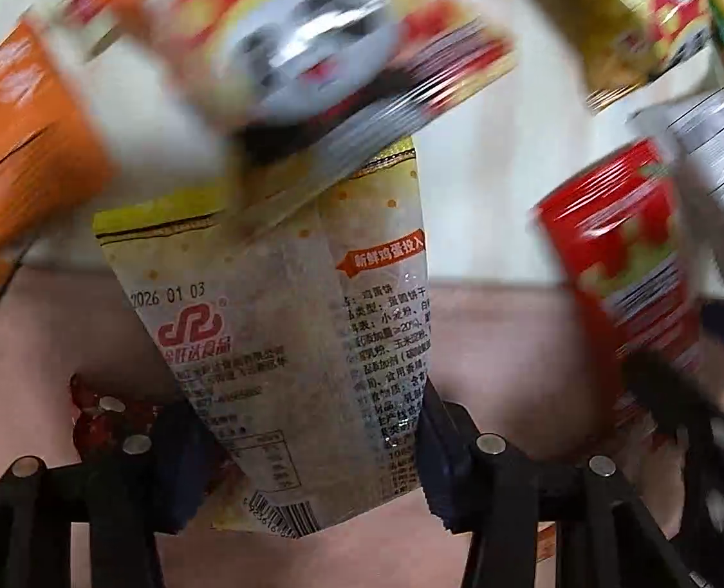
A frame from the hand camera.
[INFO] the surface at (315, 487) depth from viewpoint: 9 cm
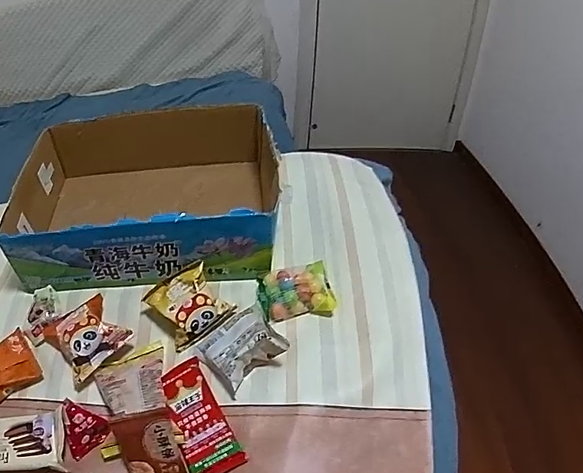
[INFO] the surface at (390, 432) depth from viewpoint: 40 cm
